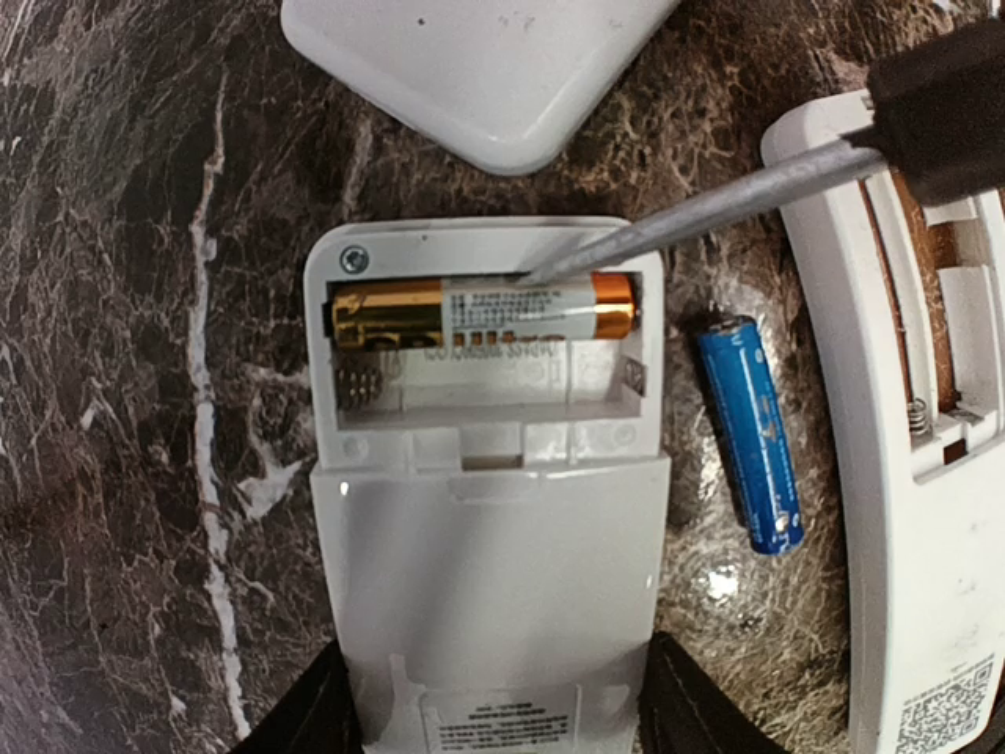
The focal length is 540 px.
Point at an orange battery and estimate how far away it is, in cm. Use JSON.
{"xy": [479, 307], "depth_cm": 7.3}
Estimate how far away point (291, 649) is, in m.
0.113
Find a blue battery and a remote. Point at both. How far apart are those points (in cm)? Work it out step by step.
Blue battery: pixel (751, 432), depth: about 8.0 cm
Remote: pixel (487, 550), depth: about 7.8 cm
Difference in the image plane: about 4.6 cm
Depth difference = 8.0 - 7.8 = 0.2 cm
Distance = sqrt(difference in the image plane^2 + depth difference^2) = sqrt(4.6^2 + 0.2^2) = 4.6 cm
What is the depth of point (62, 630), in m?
0.132
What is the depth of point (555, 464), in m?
0.077
